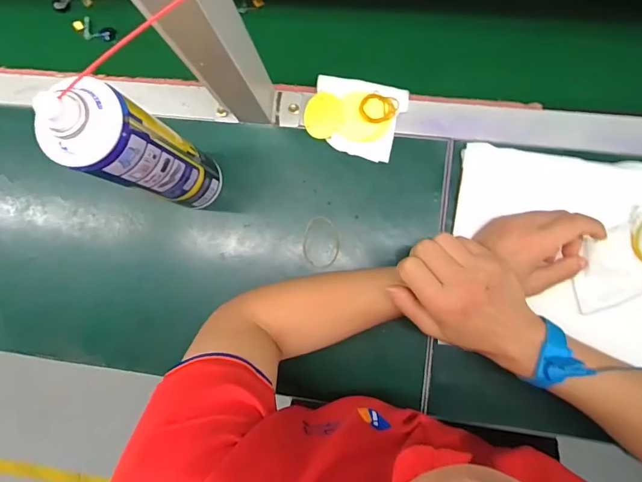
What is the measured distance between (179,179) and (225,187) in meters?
0.10

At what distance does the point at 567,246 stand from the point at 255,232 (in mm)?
326

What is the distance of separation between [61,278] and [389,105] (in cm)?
43.6

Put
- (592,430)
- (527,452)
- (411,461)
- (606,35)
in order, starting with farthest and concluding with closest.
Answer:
(606,35)
(592,430)
(527,452)
(411,461)

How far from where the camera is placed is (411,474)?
0.22m

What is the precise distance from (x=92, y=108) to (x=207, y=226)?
21.7cm

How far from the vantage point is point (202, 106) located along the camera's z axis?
0.50 m

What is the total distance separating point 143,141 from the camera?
0.31 meters

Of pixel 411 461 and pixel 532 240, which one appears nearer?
pixel 411 461

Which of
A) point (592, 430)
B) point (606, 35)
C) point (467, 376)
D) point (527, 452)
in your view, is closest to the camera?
point (527, 452)

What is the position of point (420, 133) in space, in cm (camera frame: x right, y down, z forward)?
(11.1, -12.0, 46.3)

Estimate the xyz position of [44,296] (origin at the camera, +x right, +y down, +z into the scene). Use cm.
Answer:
(-33.4, 6.7, 50.2)

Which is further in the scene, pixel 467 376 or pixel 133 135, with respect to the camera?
pixel 467 376

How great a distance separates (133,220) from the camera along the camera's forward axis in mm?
495

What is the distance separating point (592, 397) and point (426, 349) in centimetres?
15.1

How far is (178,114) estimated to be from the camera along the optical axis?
0.49 meters

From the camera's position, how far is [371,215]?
46.0 centimetres

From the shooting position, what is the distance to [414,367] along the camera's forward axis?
0.44 metres

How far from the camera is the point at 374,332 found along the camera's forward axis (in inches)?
17.73

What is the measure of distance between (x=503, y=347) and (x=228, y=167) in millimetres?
346

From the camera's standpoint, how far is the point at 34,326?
0.50m

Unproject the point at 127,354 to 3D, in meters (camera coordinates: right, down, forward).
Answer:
(-0.223, 0.131, 0.480)

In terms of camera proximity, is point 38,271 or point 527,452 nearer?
point 527,452
